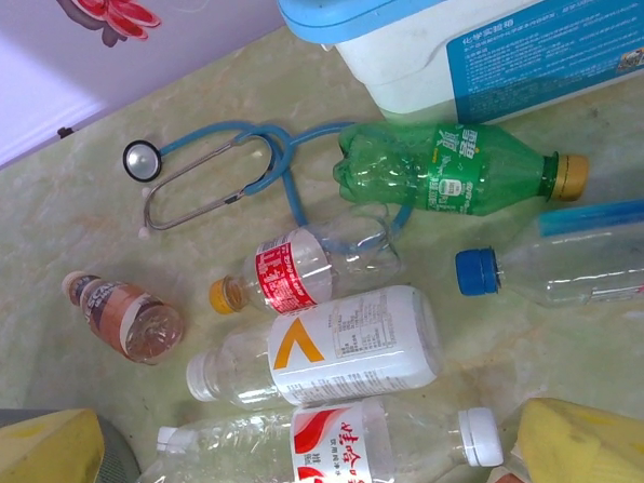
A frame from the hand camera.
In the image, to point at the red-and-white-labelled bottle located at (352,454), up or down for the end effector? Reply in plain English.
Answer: Per the wrist feed, pointing the jaws at the red-and-white-labelled bottle located at (352,454) needs a move down.
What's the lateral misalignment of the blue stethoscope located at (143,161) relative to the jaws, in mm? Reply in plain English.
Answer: For the fingers to line up with the blue stethoscope located at (143,161), the hand should shift 176mm to the left.
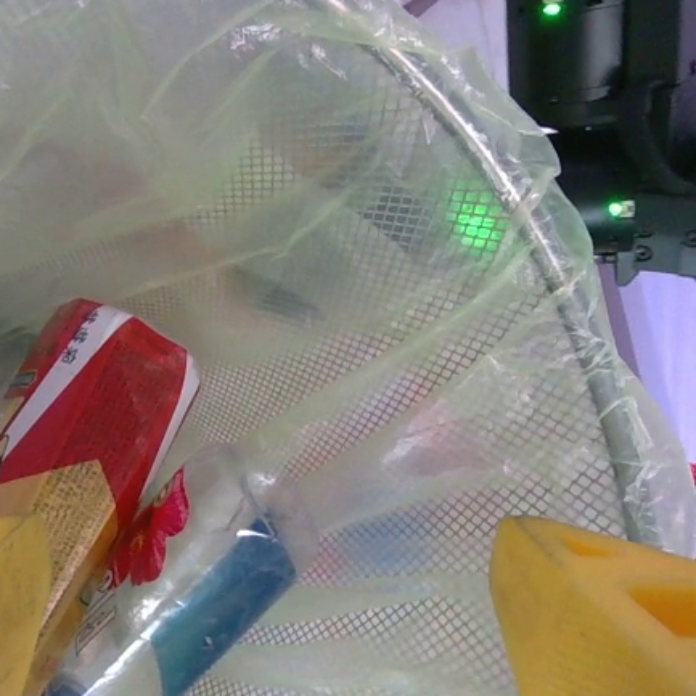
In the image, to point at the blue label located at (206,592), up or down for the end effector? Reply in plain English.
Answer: Per the wrist feed, pointing the jaws at the blue label located at (206,592) needs a move down.
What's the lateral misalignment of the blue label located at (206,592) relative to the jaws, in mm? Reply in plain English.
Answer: For the fingers to line up with the blue label located at (206,592), the hand should shift 23mm to the left.
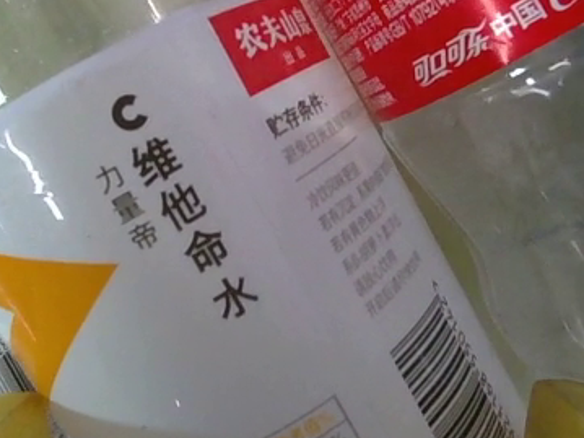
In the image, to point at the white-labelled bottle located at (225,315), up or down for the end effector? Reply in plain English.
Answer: Per the wrist feed, pointing the jaws at the white-labelled bottle located at (225,315) needs a move up.
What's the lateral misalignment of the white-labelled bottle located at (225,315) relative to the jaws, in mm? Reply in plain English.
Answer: For the fingers to line up with the white-labelled bottle located at (225,315), the hand should shift 8mm to the left.
